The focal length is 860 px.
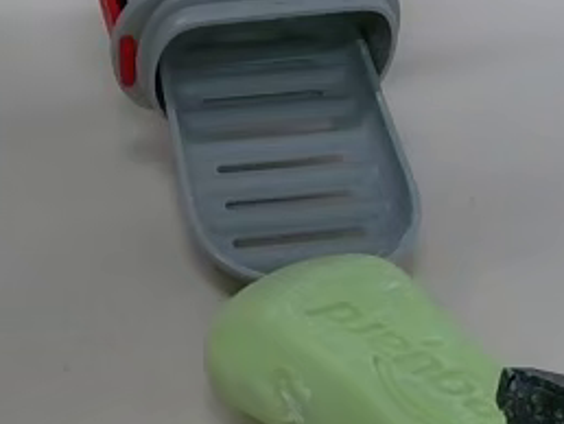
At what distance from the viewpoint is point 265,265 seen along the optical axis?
19.9 cm

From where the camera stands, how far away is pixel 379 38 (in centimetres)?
23.9

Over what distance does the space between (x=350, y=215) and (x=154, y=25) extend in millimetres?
65

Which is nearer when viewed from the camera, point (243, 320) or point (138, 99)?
point (243, 320)

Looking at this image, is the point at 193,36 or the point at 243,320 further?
the point at 193,36

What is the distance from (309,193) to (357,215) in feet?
0.043

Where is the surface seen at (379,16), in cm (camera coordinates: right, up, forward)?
(2.3, 4.8, 23.0)

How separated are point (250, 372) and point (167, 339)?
32mm

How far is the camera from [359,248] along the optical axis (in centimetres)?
20.9

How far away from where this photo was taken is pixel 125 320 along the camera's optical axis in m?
0.187

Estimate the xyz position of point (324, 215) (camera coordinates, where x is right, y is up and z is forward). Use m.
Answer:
(0.010, -0.001, 0.214)

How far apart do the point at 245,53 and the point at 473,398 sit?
4.83 inches

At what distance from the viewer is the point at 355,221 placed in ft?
0.703

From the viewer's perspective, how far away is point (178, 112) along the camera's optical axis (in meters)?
0.227

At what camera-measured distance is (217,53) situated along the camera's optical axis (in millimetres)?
237

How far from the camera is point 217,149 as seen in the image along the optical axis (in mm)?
225

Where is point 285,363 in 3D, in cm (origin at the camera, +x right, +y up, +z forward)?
(0.0, -2.8, 15.6)

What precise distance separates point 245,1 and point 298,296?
7.6cm

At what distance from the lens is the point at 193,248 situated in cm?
20.7

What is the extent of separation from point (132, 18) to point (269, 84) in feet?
0.147
